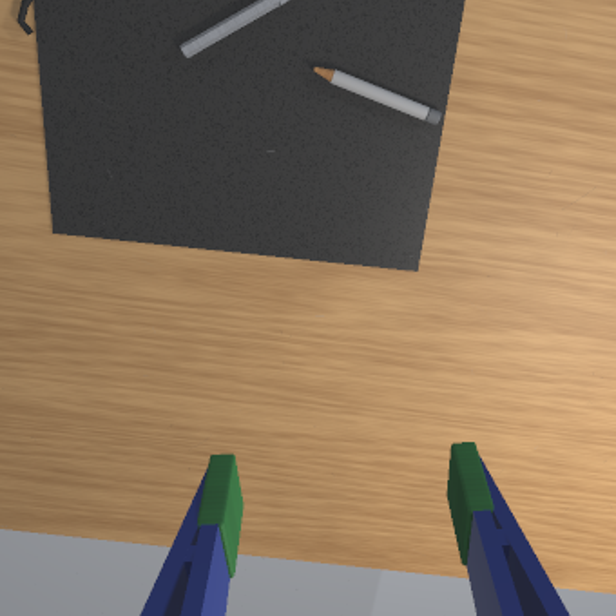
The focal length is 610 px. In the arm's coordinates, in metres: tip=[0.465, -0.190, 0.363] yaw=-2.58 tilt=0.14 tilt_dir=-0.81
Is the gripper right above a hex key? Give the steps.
Hex key: at (243, 15)
Where the gripper would land: (343, 164)
Gap right in the image ≈ -0.057 m
Gap up in the image ≈ 0.094 m
Image right, in the arm's axes = (cos(yaw), sin(yaw)) = (cos(-2.58), sin(-2.58)) = (-0.846, -0.533)
Image up, in the arm's axes = (-sin(yaw), cos(yaw)) = (0.533, -0.846)
Move = gap right × image right + gap up × image up = -0.057 × (-0.846, -0.533) + 0.094 × (0.533, -0.846) = (0.098, -0.049) m
New position = tip + move = (0.465, -0.190) + (0.098, -0.049) = (0.563, -0.239) m
Length of the move = √(0.098² + (-0.049)²) = 0.110 m
Lined up (within 0.02 m)? 0.110 ≥ 0.02, so no
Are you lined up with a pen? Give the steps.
Pen: at (379, 95)
Where the gripper would land: (343, 164)
Gap right in the image ≈ 0.025 m
Gap up in the image ≈ 0.045 m
Image right, in the arm's axes = (cos(yaw), sin(yaw)) = (cos(-2.58), sin(-2.58)) = (-0.846, -0.533)
Image up, in the arm's axes = (-sin(yaw), cos(yaw)) = (0.533, -0.846)
Move = gap right × image right + gap up × image up = 0.025 × (-0.846, -0.533) + 0.045 × (0.533, -0.846) = (0.003, -0.051) m
New position = tip + move = (0.465, -0.190) + (0.003, -0.051) = (0.468, -0.241) m
Length of the move = √(0.003² + (-0.051)²) = 0.051 m
Lined up (within 0.02 m)? 0.051 ≥ 0.02, so no
